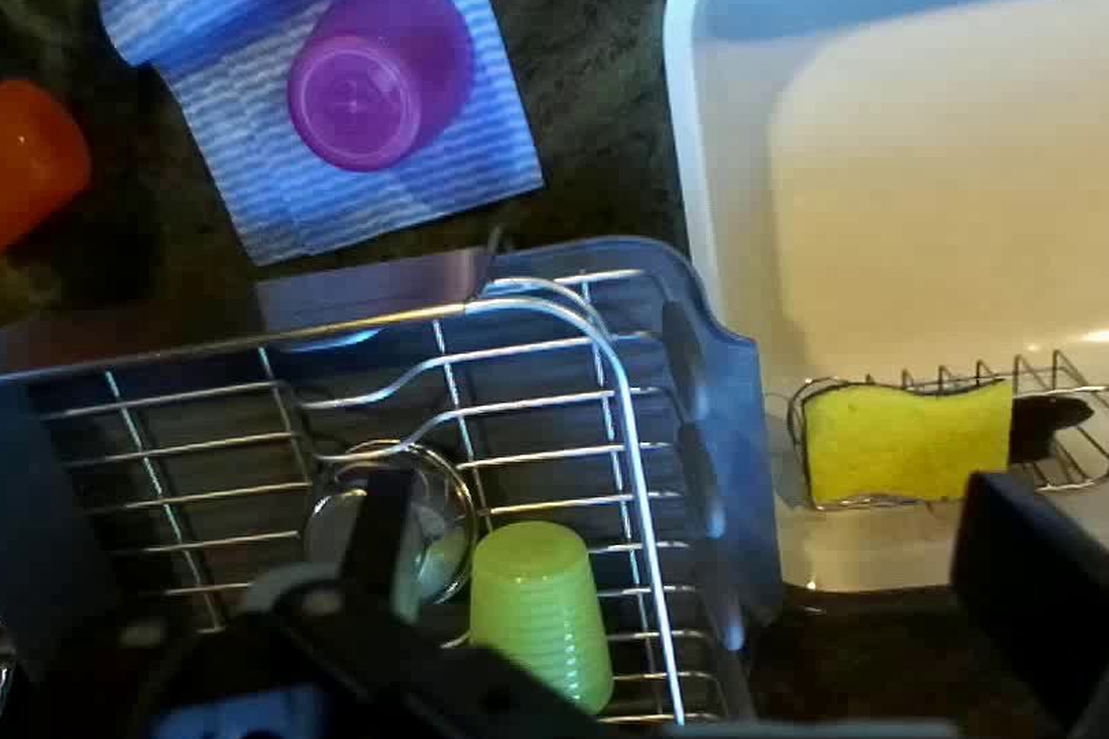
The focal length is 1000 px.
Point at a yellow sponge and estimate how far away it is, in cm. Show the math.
Position in the image: (897, 443)
Endpoints: (807, 445), (1008, 438)
Size in pixels = sqrt((1008 - 807)**2 + (445 - 438)**2) = 201 px
Real size ~ 11.4 cm
Depth = focal length * real size / size in pixels = 1000 * 11.4 / 201 = 56.7 cm
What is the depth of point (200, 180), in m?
0.509
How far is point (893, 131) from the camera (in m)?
0.665
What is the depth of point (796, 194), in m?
0.688
